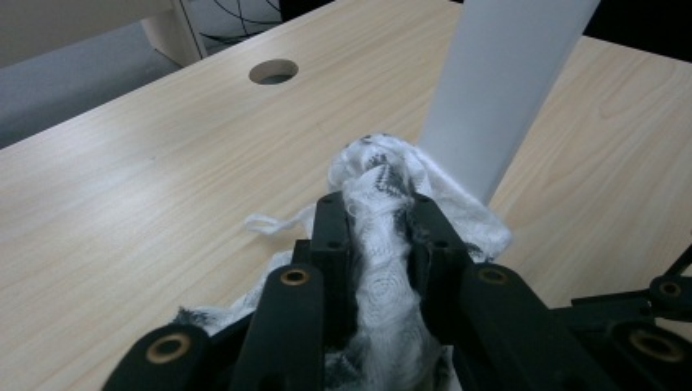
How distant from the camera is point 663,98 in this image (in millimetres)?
285

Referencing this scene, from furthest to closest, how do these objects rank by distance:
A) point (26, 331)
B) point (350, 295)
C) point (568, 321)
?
point (26, 331) > point (568, 321) > point (350, 295)

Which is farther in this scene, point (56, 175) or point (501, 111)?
point (56, 175)

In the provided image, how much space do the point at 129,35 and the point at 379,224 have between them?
2.424 meters

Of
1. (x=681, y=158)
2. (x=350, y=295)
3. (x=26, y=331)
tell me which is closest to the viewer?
(x=350, y=295)

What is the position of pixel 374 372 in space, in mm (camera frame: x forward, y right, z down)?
(76, 7, 38)

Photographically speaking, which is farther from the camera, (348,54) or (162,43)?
(162,43)

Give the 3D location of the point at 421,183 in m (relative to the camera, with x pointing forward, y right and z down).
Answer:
(0.115, 0.025, -0.004)

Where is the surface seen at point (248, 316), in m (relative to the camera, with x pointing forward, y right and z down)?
(0.071, -0.019, 0.025)

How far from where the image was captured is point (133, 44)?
189.1 cm

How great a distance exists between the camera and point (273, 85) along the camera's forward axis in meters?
0.336

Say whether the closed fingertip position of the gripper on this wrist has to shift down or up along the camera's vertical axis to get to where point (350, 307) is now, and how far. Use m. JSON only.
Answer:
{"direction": "down", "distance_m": 0.019}

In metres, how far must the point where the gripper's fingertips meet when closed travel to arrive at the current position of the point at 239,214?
0.144

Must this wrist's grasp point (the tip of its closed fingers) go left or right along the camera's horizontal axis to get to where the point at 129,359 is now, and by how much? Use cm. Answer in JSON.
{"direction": "left", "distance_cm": 4.3}

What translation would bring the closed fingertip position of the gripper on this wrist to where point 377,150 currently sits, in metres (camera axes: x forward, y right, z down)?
(0.002, 0.000, -0.021)

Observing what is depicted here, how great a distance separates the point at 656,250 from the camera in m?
0.196

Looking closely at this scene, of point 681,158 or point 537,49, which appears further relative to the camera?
point 681,158

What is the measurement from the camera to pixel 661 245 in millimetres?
198

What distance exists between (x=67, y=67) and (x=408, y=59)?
209.7 centimetres

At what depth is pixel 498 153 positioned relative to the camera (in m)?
0.125

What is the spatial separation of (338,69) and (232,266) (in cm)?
22.9

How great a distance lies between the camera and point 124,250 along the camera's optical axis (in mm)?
218

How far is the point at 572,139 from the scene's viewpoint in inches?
10.23

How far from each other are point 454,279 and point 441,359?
21mm

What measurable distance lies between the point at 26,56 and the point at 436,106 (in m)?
1.485

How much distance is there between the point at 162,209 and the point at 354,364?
20.6cm

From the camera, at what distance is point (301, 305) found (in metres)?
0.061
